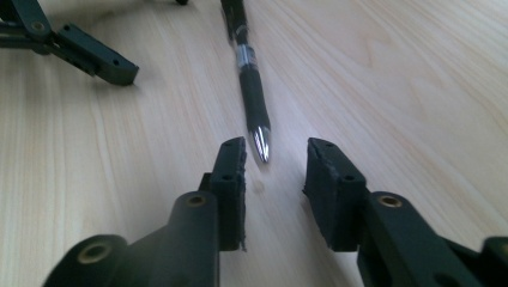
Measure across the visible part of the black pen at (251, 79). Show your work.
Real span ~ 1.1 cm
Endpoints: (240, 82), (259, 78)
Span in pixels = sqrt((259 - 240)**2 + (82 - 78)**2) = 19 px
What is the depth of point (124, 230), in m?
0.118
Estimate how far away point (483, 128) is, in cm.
12.1
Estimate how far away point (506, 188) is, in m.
0.107
